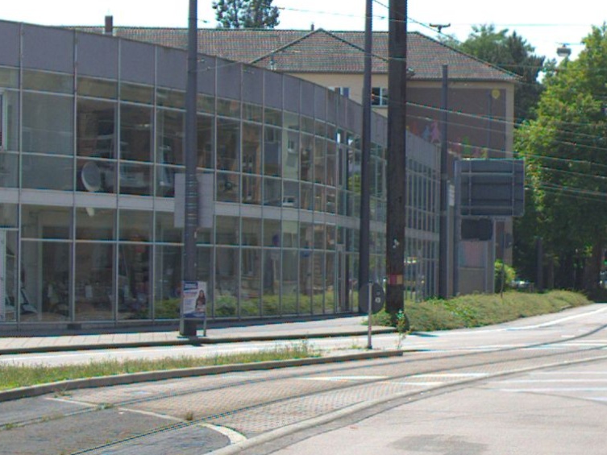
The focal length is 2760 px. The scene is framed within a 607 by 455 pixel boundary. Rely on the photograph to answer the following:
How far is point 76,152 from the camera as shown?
66646mm

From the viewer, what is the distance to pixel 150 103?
71185 mm

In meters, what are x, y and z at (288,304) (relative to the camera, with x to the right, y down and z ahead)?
(-0.44, 2.13, 77.64)

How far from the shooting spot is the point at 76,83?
66.7 meters

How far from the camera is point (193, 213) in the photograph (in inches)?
2789

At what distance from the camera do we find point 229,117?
72.9m

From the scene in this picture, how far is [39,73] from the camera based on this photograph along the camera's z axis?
64423 mm

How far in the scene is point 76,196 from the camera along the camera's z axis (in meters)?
65.5

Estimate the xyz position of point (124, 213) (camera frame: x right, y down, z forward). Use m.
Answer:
(-4.36, -0.36, 67.38)

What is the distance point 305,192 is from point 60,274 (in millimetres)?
14171

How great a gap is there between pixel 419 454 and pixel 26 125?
44.4 meters

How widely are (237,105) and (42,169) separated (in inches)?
412

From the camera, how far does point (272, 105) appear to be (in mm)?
76442

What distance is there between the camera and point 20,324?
63.7 m

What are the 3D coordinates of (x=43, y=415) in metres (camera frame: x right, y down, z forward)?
(-2.67, 1.92, 28.30)
